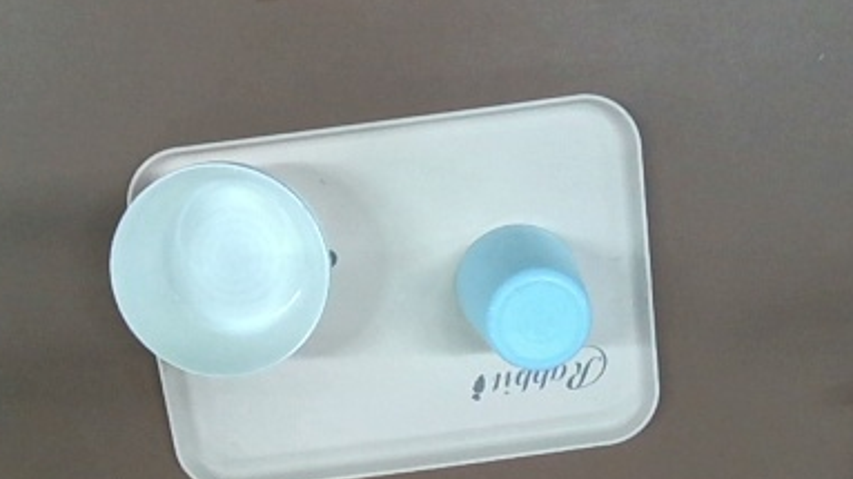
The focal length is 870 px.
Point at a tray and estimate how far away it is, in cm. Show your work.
Position in the image: (397, 386)
Edge pixels: (379, 123), (424, 468)
Size in the image = sqrt((424 - 379)^2 + (468 - 123)^2) = 348 px
True size: about 22.2 cm
Distance from the camera = focal length * true size / size in the image = 870 * 22.2 / 348 = 55.5 cm
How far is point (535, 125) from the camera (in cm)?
52.0
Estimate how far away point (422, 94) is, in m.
0.517
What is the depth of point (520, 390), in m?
0.552
